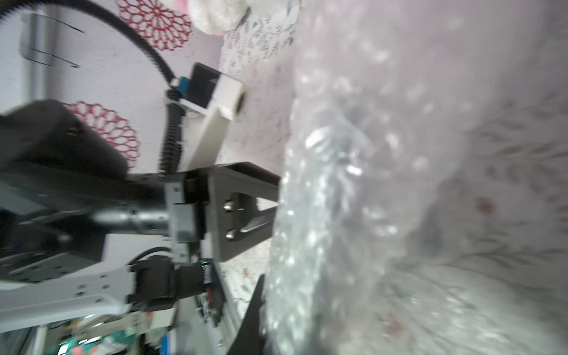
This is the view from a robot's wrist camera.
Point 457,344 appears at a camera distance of 11 cm.
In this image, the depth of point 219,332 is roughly 39 cm.
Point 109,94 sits 52 cm from the camera.
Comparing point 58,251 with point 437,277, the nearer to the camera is point 437,277.
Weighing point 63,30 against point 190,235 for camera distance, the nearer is point 190,235.
